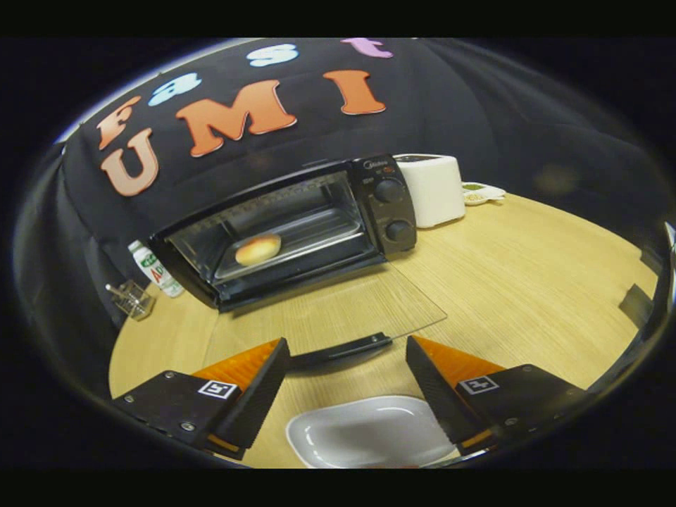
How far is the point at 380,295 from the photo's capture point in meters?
0.278

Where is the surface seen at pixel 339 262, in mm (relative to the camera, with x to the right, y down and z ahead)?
(2, 15, 333)

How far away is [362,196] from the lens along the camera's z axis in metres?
0.290

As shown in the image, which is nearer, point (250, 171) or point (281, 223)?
point (281, 223)

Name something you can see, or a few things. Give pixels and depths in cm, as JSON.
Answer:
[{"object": "white dish", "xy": [368, 433], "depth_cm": 12.5}, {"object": "white appliance", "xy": [434, 189], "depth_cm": 36.9}, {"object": "small bun", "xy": [258, 248], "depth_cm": 32.1}, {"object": "door handle", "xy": [343, 348], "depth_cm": 19.3}, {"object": "black toaster oven", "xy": [291, 228], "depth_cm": 42.2}, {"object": "wooden table", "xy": [523, 281], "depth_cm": 20.7}]

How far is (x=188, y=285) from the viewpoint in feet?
0.972

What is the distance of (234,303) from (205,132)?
26.67 inches

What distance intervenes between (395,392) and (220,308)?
29.1cm

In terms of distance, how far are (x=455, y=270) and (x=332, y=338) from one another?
186mm

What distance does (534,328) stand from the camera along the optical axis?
0.150 meters

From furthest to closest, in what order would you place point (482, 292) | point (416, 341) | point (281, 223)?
point (281, 223), point (482, 292), point (416, 341)

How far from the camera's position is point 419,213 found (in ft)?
1.269

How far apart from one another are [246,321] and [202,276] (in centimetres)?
10.4

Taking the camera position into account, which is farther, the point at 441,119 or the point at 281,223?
the point at 441,119

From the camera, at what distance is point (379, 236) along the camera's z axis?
31.7cm

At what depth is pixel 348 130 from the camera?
2.193 feet

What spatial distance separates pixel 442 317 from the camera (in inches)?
8.49

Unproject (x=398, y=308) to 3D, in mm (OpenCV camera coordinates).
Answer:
(68, 72, 249)
